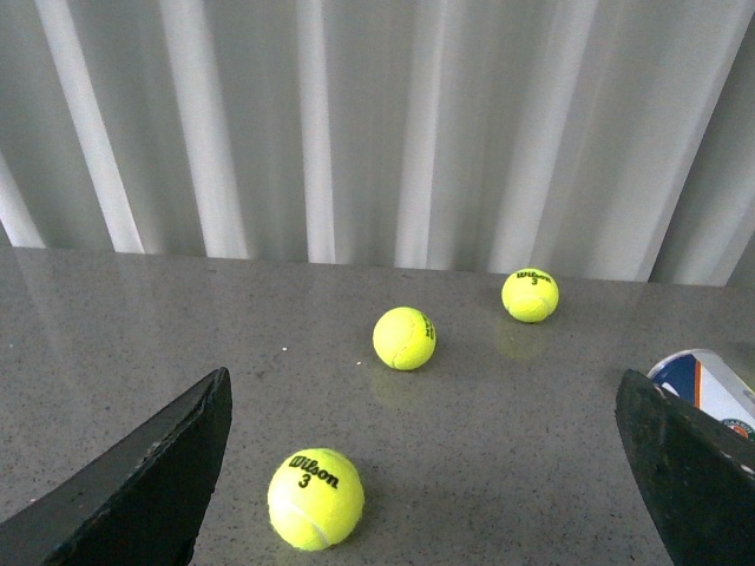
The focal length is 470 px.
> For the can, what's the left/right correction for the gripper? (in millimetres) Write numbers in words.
Right by two hundred forty millimetres.
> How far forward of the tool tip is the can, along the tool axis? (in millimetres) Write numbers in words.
Two hundred three millimetres.
